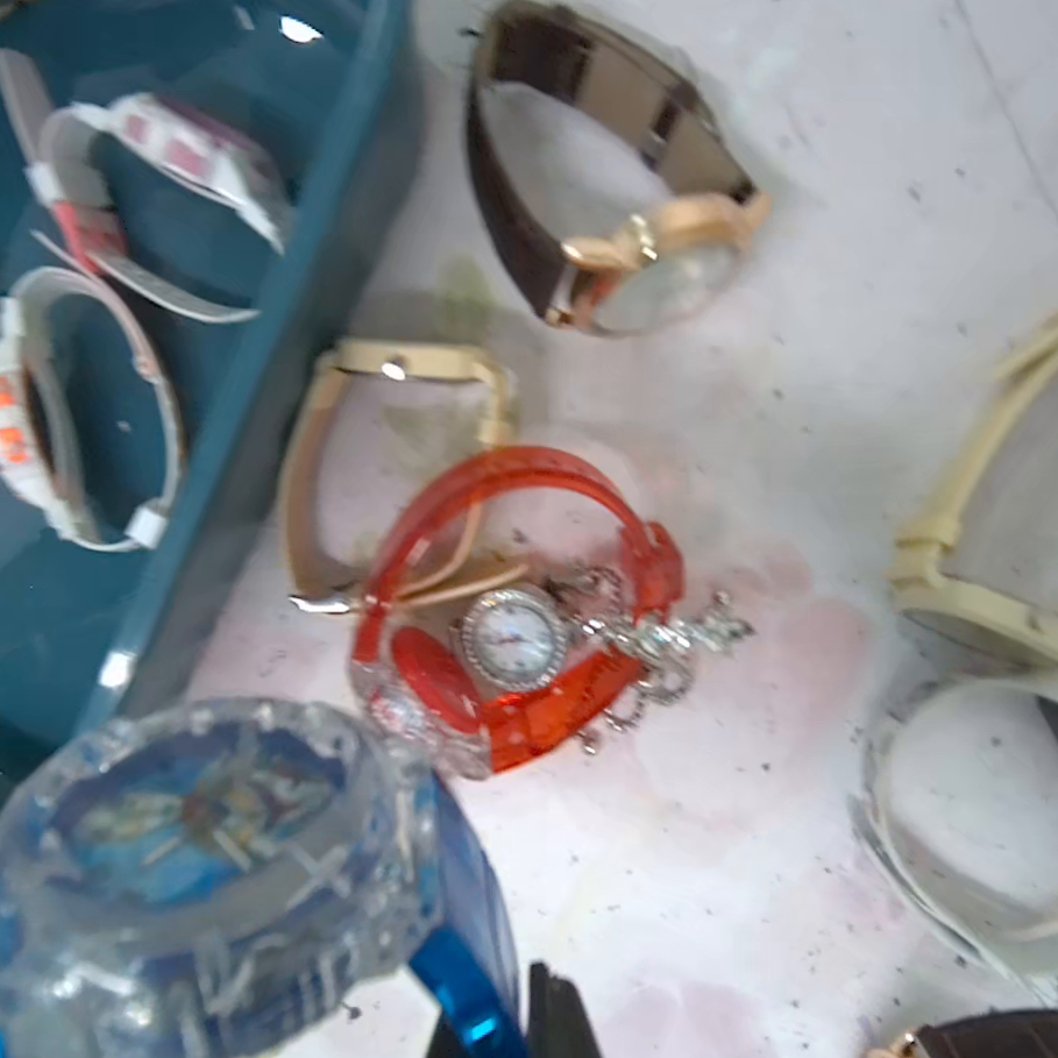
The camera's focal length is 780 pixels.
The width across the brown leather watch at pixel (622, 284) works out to 54 millimeters.
